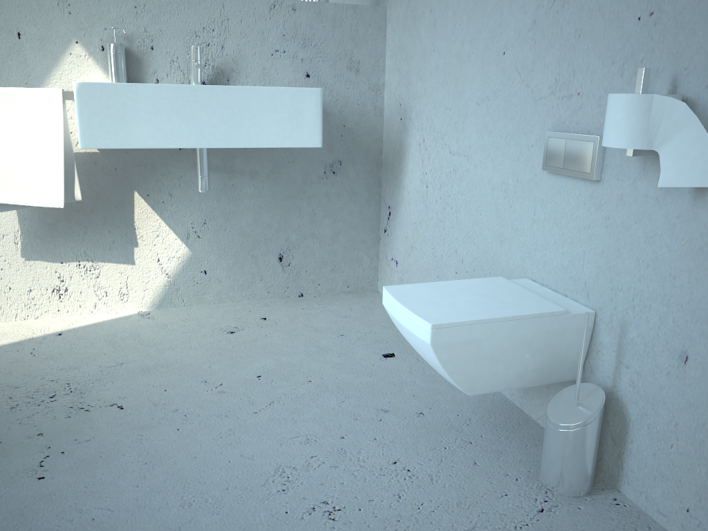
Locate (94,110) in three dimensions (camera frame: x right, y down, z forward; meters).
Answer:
(-0.81, -0.48, 1.91)

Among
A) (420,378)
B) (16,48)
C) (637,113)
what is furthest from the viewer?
(16,48)

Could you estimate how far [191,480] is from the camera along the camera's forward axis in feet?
4.67

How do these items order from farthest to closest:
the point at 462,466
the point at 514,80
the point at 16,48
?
the point at 16,48, the point at 514,80, the point at 462,466

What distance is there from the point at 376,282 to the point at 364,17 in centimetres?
114

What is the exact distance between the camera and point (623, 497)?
1.40 meters

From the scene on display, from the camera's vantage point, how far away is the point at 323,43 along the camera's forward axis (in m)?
2.48

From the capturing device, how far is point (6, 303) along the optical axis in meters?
2.35

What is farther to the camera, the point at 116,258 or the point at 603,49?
the point at 116,258

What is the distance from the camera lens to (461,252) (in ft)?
6.78

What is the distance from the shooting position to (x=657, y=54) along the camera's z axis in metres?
1.24

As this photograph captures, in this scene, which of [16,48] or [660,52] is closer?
[660,52]

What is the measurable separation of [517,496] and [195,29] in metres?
1.95

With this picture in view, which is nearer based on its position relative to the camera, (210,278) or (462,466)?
(462,466)

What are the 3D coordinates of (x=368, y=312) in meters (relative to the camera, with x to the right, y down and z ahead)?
(0.06, 0.20, 2.55)

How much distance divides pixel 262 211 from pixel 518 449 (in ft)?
4.80

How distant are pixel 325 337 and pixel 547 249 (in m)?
0.96

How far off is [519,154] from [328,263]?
1211 millimetres

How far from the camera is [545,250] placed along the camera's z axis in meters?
1.63

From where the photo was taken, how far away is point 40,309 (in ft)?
7.86

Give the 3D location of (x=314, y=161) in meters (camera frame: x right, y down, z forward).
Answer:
(-0.17, -0.44, 2.59)

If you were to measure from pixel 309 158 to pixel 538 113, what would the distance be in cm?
118

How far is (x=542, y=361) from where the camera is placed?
1456mm
